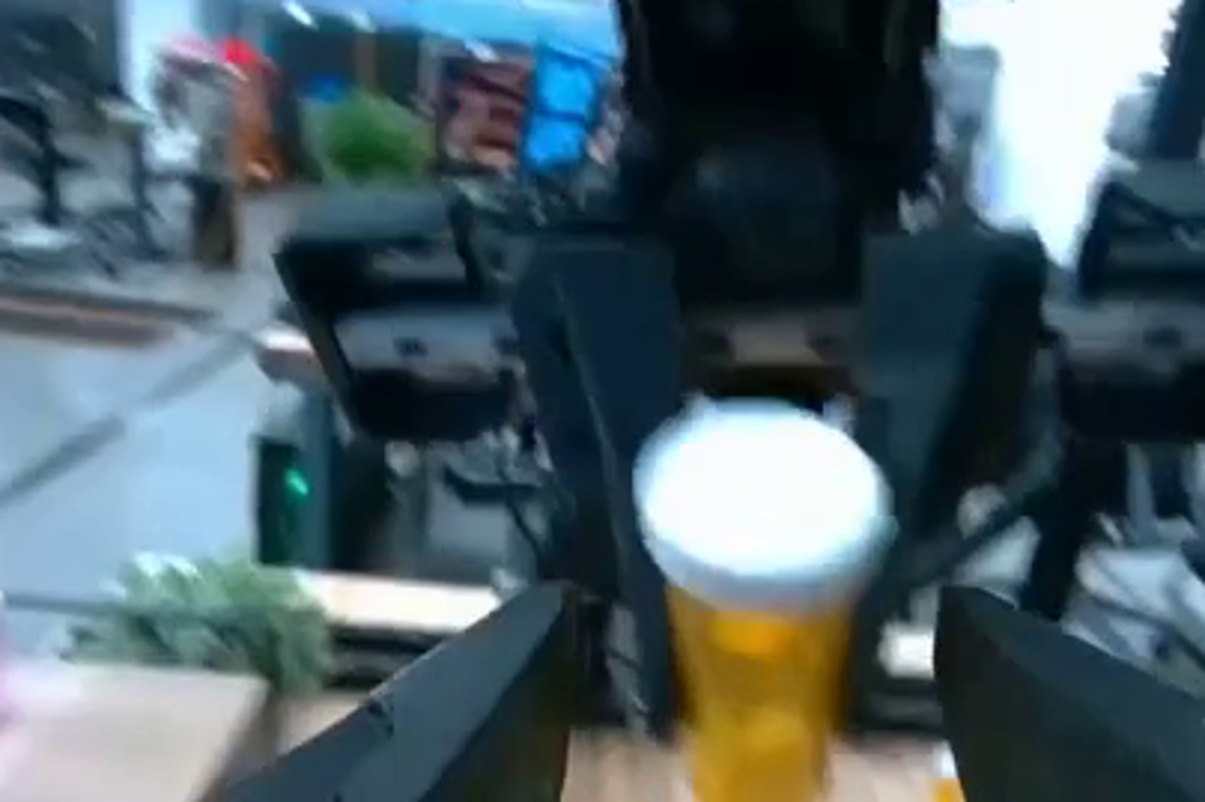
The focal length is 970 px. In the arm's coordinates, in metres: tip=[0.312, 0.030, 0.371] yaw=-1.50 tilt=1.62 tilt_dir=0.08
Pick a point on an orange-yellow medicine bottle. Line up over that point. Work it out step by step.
Orange-yellow medicine bottle: pixel (762, 502)
Where the gripper would land: (775, 632)
Error right in the picture ≈ -0.004 m
Error up in the picture ≈ 0.004 m
Picture right, in the arm's axes = (cos(yaw), sin(yaw)) = (cos(-1.50), sin(-1.50)) = (0.071, -0.997)
Picture up, in the arm's axes = (-sin(yaw), cos(yaw)) = (0.997, 0.071)
Move = error right × picture right + error up × picture up = -0.004 × (0.071, -0.997) + 0.004 × (0.997, 0.071) = (0.004, 0.004) m
Goal = tip + move = (0.312, 0.030) + (0.004, 0.004) = (0.316, 0.034) m
Length of the move = √(0.004² + 0.004²) = 0.006 m
Already lined up (within 0.02 m)? 0.006 < 0.02, so yes
